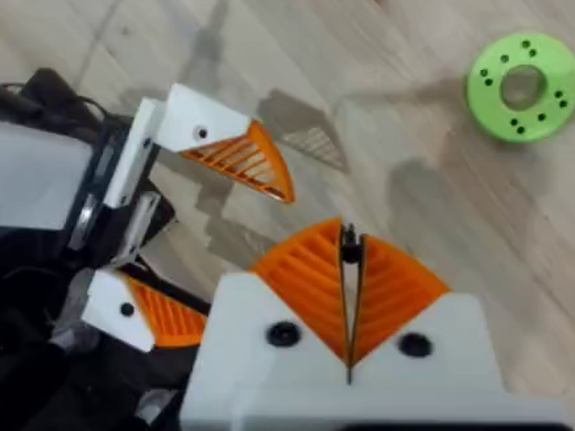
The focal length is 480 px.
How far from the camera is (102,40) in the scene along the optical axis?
0.499 metres

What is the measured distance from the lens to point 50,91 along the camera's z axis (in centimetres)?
51.7

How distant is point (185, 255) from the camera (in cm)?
53.5

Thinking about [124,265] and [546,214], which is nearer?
[124,265]

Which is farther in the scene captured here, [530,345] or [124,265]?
[530,345]

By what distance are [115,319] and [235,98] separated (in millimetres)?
237

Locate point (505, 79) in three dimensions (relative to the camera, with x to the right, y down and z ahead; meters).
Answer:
(0.186, -0.116, 0.395)

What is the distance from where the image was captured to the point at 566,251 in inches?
16.42

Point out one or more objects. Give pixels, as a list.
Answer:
- small dark screw [350,244]

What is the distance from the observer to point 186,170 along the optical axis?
0.509 m

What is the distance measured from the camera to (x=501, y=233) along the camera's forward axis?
43.1cm

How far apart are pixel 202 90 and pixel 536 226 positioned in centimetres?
34.1

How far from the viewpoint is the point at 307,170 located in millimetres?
471

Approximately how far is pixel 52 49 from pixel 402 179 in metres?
0.381

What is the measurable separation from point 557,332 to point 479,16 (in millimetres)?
300

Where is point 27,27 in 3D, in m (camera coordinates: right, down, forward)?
(-0.265, -0.194, 0.521)

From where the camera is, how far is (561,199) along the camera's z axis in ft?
1.340

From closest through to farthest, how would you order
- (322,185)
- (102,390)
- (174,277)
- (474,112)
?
(474,112)
(322,185)
(174,277)
(102,390)
